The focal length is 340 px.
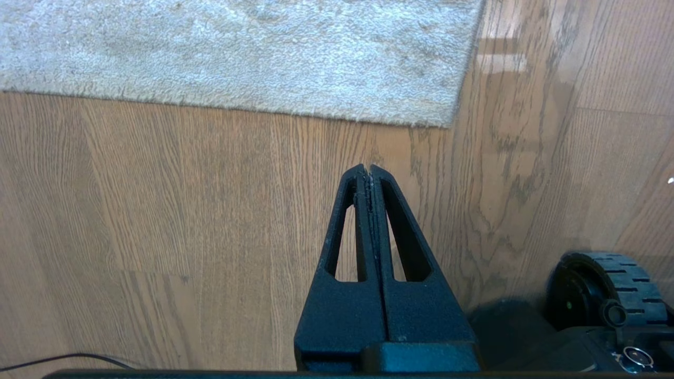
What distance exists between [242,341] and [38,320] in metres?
0.406

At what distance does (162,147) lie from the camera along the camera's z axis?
1.538 ft

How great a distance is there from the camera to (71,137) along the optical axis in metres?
0.476

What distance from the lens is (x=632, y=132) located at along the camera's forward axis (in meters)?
0.433

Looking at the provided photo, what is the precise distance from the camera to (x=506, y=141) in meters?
0.447

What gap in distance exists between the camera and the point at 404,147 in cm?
45.7

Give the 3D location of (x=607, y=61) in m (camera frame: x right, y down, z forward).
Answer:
(0.320, -0.160, 0.401)

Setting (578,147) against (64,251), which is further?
(64,251)

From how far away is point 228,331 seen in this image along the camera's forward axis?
2.011 feet

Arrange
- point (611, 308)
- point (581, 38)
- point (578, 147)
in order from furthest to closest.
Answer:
1. point (578, 147)
2. point (581, 38)
3. point (611, 308)

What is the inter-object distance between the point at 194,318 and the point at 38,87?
41.9cm

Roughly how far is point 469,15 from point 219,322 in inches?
23.68

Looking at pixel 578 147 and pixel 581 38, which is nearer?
pixel 581 38

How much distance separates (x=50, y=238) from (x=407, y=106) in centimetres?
61.0

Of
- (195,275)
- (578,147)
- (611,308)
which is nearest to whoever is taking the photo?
(611,308)

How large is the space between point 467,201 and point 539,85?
172mm

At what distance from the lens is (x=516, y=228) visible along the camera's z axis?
19.71 inches

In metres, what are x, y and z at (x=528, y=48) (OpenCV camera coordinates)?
(0.226, -0.175, 0.399)

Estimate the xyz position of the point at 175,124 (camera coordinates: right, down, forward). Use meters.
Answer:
(-0.218, -0.096, 0.454)

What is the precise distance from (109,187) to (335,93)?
36.6cm

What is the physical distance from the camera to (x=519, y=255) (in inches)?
20.40

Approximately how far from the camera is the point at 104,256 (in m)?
0.565
